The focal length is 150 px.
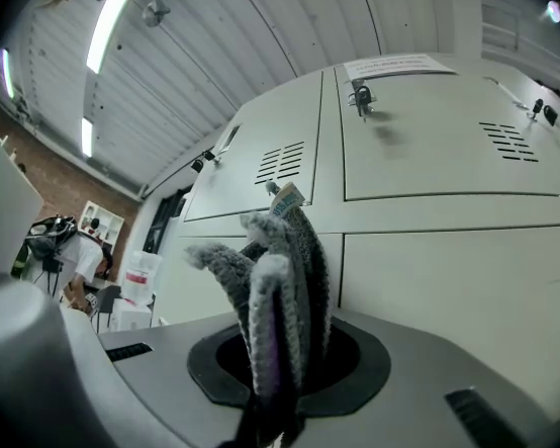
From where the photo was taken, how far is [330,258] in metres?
0.110

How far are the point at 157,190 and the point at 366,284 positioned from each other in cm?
387.1

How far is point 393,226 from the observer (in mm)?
94

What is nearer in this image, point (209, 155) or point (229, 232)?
point (229, 232)

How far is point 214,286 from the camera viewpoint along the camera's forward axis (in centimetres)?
15.9

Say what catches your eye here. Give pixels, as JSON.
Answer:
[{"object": "white ceiling", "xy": [254, 42]}]

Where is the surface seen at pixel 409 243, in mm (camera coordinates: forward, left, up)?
(84, -88, -13)

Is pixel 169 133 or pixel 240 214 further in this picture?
pixel 169 133

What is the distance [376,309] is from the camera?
79mm

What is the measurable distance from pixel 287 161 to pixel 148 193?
4182mm

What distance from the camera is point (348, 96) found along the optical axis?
0.617 feet

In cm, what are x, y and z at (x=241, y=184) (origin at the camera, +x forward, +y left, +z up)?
(21.7, 5.7, 5.7)

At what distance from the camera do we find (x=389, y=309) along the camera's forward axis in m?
0.075

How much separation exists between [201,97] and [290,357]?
206.4cm

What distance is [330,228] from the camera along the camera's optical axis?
12.0cm

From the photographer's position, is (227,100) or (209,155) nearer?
(209,155)

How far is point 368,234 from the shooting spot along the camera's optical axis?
0.102 metres

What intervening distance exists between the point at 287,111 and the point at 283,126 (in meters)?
0.056
